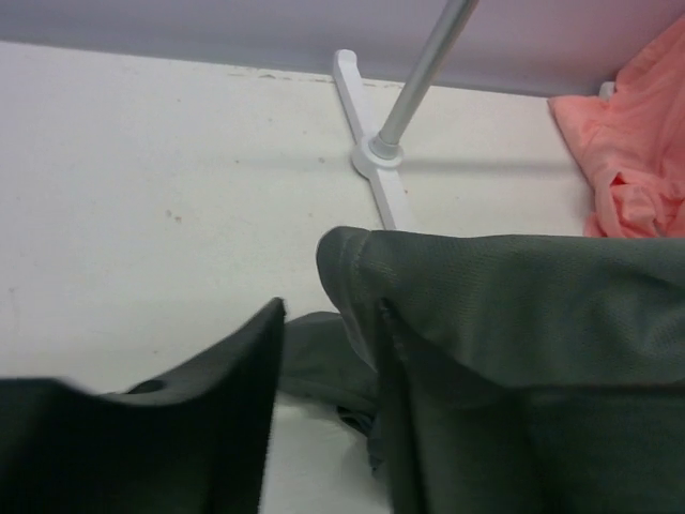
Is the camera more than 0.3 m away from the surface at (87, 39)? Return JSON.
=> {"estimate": true}
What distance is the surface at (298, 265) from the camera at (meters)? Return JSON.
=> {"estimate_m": 0.419}
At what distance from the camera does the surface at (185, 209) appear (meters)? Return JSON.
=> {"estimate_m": 0.415}
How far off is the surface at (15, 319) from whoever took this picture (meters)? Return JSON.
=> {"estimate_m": 0.324}
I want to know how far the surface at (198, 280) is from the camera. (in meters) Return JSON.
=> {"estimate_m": 0.382}
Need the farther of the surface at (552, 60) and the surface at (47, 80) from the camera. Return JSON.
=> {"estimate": "surface at (552, 60)"}
